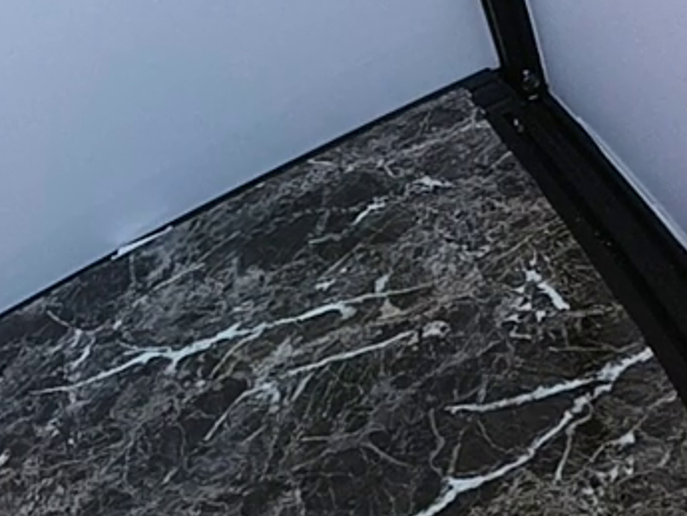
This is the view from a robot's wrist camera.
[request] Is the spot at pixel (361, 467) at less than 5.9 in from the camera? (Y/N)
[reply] N
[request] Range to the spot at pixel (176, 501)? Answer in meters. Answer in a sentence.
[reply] Seen from the camera, the spot at pixel (176, 501) lies at a depth of 0.393 m.
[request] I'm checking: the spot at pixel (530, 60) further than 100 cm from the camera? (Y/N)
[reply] N
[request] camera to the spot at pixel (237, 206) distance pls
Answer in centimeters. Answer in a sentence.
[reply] In camera coordinates, the spot at pixel (237, 206) has a depth of 56.4 cm.
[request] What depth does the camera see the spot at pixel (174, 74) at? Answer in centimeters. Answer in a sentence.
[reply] From the lens, the spot at pixel (174, 74) is about 52.6 cm away.
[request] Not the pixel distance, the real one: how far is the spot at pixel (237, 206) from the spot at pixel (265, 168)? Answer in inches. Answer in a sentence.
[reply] Between the spot at pixel (237, 206) and the spot at pixel (265, 168), the distance is 2.3 in.
